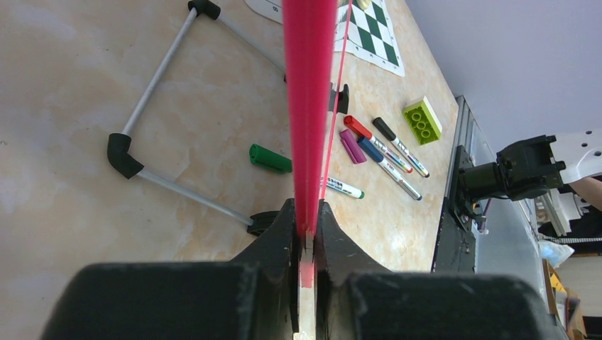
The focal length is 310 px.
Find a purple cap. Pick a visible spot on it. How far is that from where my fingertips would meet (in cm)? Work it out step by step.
Where the fingertips would meet: pixel (306, 210), depth ≈ 14.9 cm
Purple cap: pixel (348, 138), depth ≈ 33.8 cm
Ahead = object depth - fingertip depth = 33.8 - 14.9 = 18.9 cm
Right of the fingertips ≈ 4.6 cm
Down from the fingertips ≈ -5.4 cm
Total distance = √(ahead² + right² + down²) = √(18.9² + 4.6² + (-5.4)²) = 20.2 cm
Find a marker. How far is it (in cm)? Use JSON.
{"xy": [379, 123], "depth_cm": 39.6}
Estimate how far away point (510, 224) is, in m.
0.79
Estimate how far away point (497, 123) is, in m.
0.79
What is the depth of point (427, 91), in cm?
59.5
